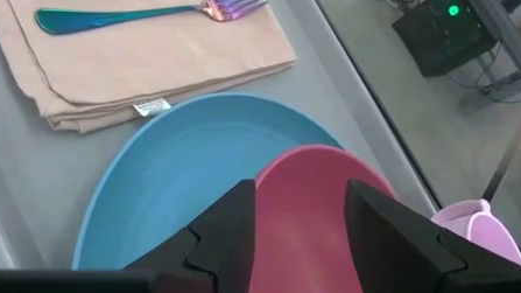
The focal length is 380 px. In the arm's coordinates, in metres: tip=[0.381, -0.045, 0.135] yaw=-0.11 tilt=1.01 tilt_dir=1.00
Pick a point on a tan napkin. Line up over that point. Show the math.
Tan napkin: pixel (148, 55)
Going straight down, the gripper lands at: (133, 261)
Error right in the image ~ -0.014 m (as if seen from straight overhead; perspective puts the point's pixel right of the landing spot)
Error up in the image ~ 0.138 m
Image right, in the arm's axes = (cos(yaw), sin(yaw)) = (cos(-0.11), sin(-0.11)) = (0.994, -0.110)
Image up, in the arm's axes = (-sin(yaw), cos(yaw)) = (0.110, 0.994)
Move = error right * image right + error up * image up = -0.014 * (0.994, -0.110) + 0.138 * (0.110, 0.994) = (0.001, 0.139) m
Target = tip + move = (0.381, -0.045) + (0.001, 0.139) = (0.382, 0.094) m
Length of the move = sqrt(0.001**2 + 0.139**2) = 0.139 m
Lined up to begin with (within 0.02 m)? 0.139 >= 0.02, so no
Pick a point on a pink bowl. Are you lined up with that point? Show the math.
Pink bowl: pixel (322, 179)
Going straight down, the gripper lands at: (133, 261)
Error right in the image ~ 0.093 m
Error up in the image ~ 0.052 m
Image right, in the arm's axes = (cos(yaw), sin(yaw)) = (cos(-0.11), sin(-0.11)) = (0.994, -0.110)
Image up, in the arm's axes = (-sin(yaw), cos(yaw)) = (0.110, 0.994)
Move = error right * image right + error up * image up = 0.093 * (0.994, -0.110) + 0.052 * (0.110, 0.994) = (0.098, 0.041) m
Target = tip + move = (0.381, -0.045) + (0.098, 0.041) = (0.479, -0.004) m
Length of the move = sqrt(0.098**2 + 0.041**2) = 0.106 m
Lined up (within 0.02 m)? 0.106 >= 0.02, so no
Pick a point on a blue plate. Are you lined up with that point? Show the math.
Blue plate: pixel (182, 160)
Going straight down, the gripper lands at: (133, 261)
Error right in the image ~ 0.019 m
Error up in the image ~ 0.064 m
Image right, in the arm's axes = (cos(yaw), sin(yaw)) = (cos(-0.11), sin(-0.11)) = (0.994, -0.110)
Image up, in the arm's axes = (-sin(yaw), cos(yaw)) = (0.110, 0.994)
Move = error right * image right + error up * image up = 0.019 * (0.994, -0.110) + 0.064 * (0.110, 0.994) = (0.026, 0.062) m
Target = tip + move = (0.381, -0.045) + (0.026, 0.062) = (0.407, 0.017) m
Length of the move = sqrt(0.026**2 + 0.062**2) = 0.067 m
Lined up (within 0.02 m)? 0.067 >= 0.02, so no
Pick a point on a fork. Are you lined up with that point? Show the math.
Fork: pixel (148, 12)
Going straight down, the gripper lands at: (133, 261)
Error right in the image ~ -0.020 m (as if seen from straight overhead; perspective puts the point's pixel right of the landing spot)
Error up in the image ~ 0.178 m
Image right, in the arm's axes = (cos(yaw), sin(yaw)) = (cos(-0.11), sin(-0.11)) = (0.994, -0.110)
Image up, in the arm's axes = (-sin(yaw), cos(yaw)) = (0.110, 0.994)
Move = error right * image right + error up * image up = -0.020 * (0.994, -0.110) + 0.178 * (0.110, 0.994) = (0.000, 0.179) m
Target = tip + move = (0.381, -0.045) + (0.000, 0.179) = (0.381, 0.134) m
Length of the move = sqrt(0.000**2 + 0.179**2) = 0.179 m
Lined up (within 0.02 m)? 0.179 >= 0.02, so no
